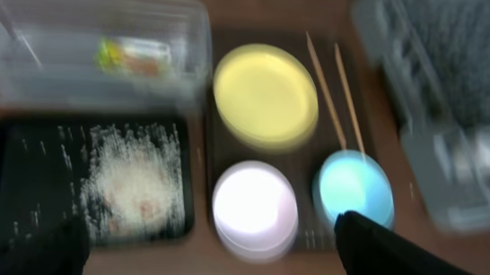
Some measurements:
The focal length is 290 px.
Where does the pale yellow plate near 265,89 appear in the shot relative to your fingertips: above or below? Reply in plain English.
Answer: The pale yellow plate near 265,89 appears above the fingertips in the shot.
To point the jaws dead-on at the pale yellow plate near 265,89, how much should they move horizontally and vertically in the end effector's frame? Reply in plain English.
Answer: The alignment correction needed for the pale yellow plate near 265,89 in the end effector's frame is 3.8in right and 3.9in down.
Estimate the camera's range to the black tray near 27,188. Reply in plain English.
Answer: In this image, the depth of the black tray near 27,188 is roughly 15.5in.
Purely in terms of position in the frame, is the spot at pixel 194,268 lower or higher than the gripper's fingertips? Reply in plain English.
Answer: The spot at pixel 194,268 is lower in the frame.
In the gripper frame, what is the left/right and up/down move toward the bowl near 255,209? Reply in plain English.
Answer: The in-plane displacement from the gripper axis to the bowl near 255,209 amounts to 2.6in right and 8.9in down.
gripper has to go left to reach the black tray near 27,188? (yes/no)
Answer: yes
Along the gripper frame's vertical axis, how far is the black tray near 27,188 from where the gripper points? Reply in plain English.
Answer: In the gripper's own frame, the vertical correction needed to align with the black tray near 27,188 is 7.1in down.
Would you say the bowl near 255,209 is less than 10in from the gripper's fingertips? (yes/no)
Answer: no
